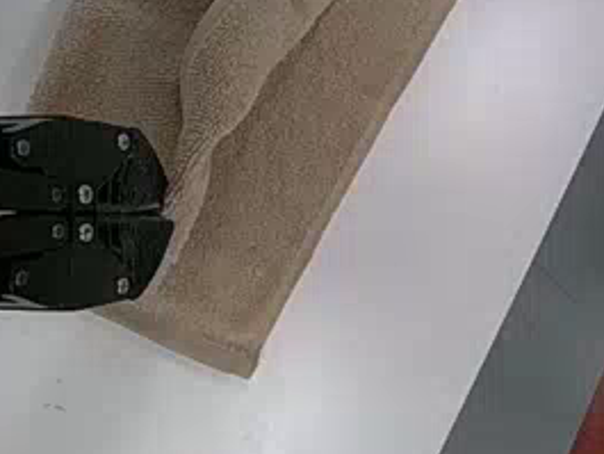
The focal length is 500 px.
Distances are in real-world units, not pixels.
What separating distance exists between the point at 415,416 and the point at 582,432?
71.59 inches

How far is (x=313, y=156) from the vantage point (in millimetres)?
311

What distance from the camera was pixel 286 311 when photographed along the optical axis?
31.6 cm

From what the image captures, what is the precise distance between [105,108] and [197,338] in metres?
0.14

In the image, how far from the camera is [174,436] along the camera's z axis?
0.964 ft

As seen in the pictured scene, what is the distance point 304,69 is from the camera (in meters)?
0.31

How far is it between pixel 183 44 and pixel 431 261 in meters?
0.22

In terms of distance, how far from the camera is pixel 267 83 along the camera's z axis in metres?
0.30

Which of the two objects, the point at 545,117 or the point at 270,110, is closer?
the point at 270,110

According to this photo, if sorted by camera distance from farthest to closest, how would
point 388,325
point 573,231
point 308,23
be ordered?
point 573,231
point 388,325
point 308,23

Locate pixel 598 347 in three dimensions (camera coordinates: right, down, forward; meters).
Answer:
(1.107, 0.452, 1.777)

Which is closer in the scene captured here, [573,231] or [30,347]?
[30,347]

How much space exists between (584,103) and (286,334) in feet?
1.07

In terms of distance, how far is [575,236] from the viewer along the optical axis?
1.66 metres

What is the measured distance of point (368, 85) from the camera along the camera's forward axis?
323 mm

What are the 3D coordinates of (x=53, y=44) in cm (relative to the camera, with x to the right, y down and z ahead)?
(-12.2, -9.0, 24.8)

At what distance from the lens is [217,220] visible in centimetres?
29.2

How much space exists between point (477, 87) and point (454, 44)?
0.04 m

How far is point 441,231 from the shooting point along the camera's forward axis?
361 millimetres

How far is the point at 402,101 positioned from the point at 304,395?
0.686 ft

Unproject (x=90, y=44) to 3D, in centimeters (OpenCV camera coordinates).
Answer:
(-10.6, -9.2, 25.2)

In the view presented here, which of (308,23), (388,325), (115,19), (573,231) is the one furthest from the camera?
(573,231)

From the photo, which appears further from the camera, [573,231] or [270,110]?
[573,231]
